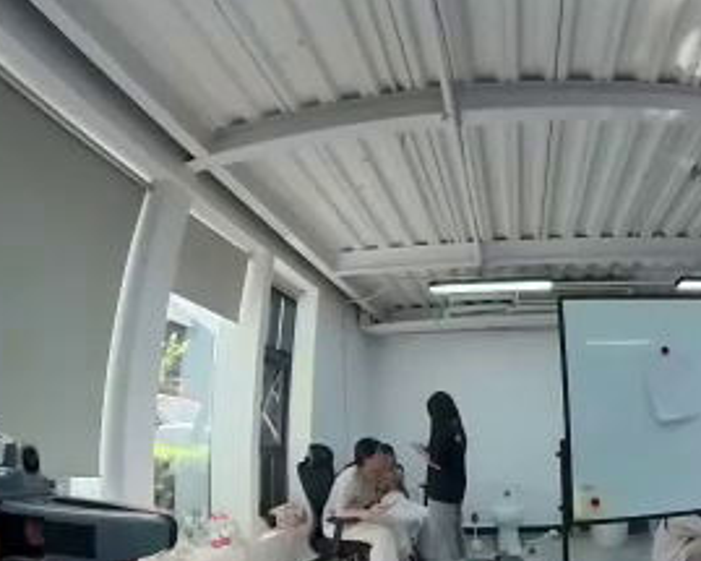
Which of pixel column 394, row 236 or pixel column 530, row 181 is the shorter distance from the camera? pixel column 530, row 181
camera to pixel column 532, row 210 distance pls
(Unit: m) Just the number. 2.95
What is the distance between pixel column 532, row 210 and pixel column 530, row 181, measured point to point? (Unit: m) Just the number. 0.39
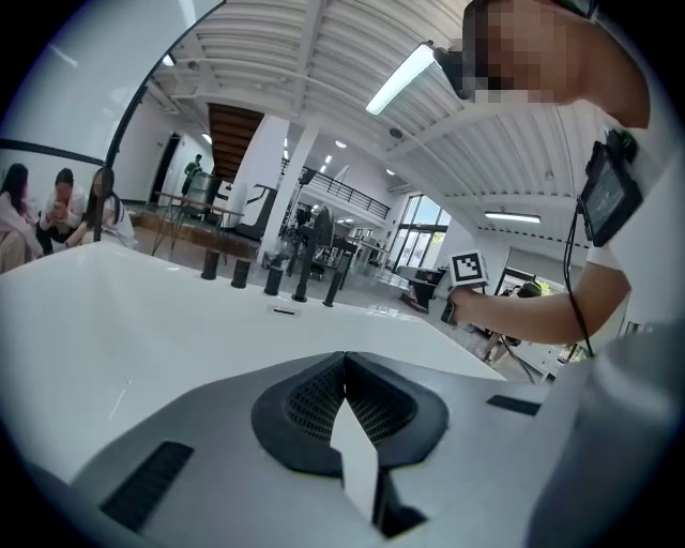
Which of pixel column 268, row 243 or pixel column 385, row 219 is the shorter distance from the camera? pixel column 268, row 243
camera to pixel column 446, row 353 distance pls
(Unit: m) Just the number. 0.57
What is the distance between pixel column 484, row 253 and pixel column 383, row 197, measured point to point? (Unit: m) Just the number. 3.65
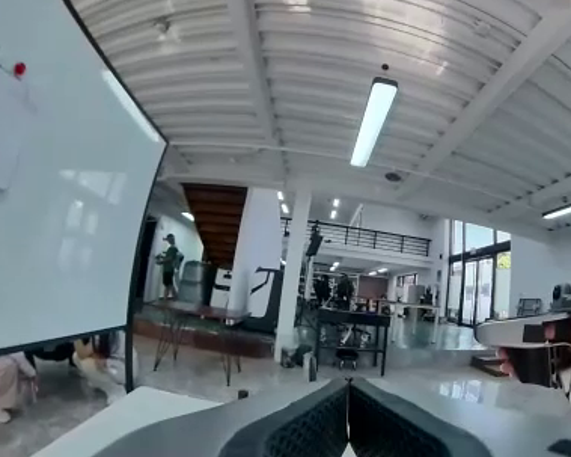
Which of pixel column 390, row 254 or pixel column 296, row 139 is the shorter distance from the camera? pixel column 296, row 139
camera to pixel column 464, row 356 distance pls
(Unit: m) Just the number. 2.72
What is the distance between pixel column 464, row 356 and pixel column 390, row 254, measured point to point? (Unit: m) Just the number. 2.60
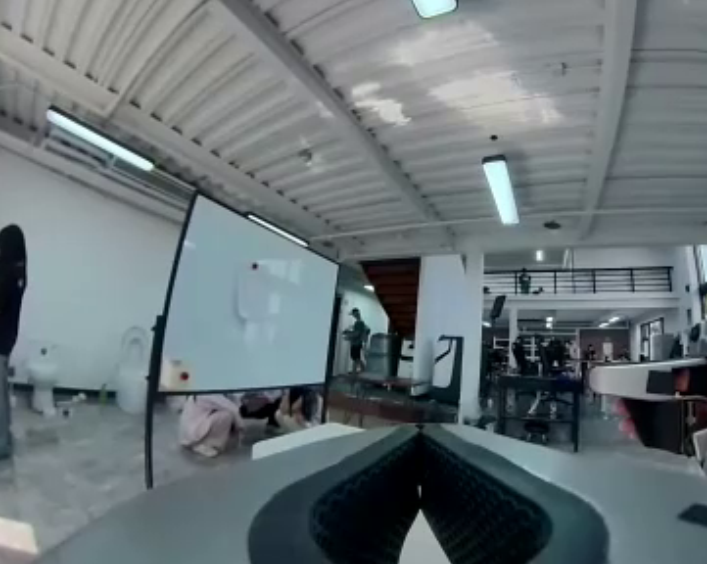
Which of pixel column 482, row 130 or pixel column 351, row 406 is the shorter distance from the camera? pixel column 482, row 130
camera to pixel column 435, row 200 distance pls
(Unit: m) Just the number. 3.50
What is the distance between pixel column 351, row 406 and pixel column 290, row 345, measured point to point? (Unit: m) Just the number. 3.37
